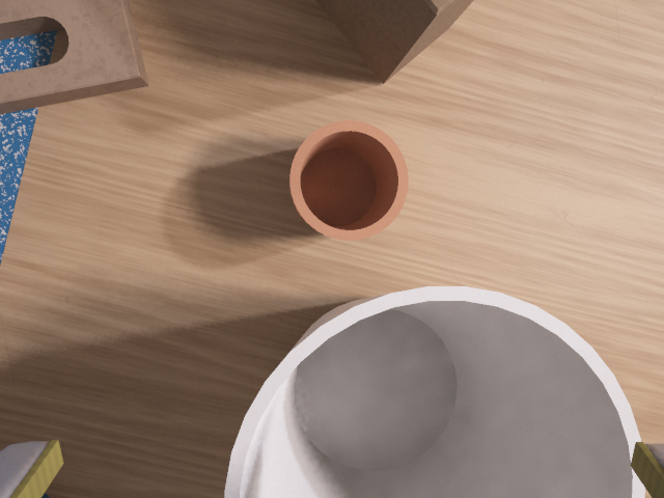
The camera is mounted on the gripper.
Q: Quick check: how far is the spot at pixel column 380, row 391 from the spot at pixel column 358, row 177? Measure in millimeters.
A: 74
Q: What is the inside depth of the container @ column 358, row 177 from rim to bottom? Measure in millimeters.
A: 31
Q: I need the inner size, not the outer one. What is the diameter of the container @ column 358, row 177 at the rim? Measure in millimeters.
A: 28
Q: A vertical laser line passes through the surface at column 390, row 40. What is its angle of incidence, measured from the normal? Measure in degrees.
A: 90
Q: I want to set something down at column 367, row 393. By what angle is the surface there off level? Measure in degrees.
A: 0
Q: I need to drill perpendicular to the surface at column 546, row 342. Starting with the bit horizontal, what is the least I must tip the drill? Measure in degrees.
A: 10
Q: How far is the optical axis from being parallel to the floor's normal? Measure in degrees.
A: 6
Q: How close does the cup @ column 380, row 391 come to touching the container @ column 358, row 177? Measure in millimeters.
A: 17
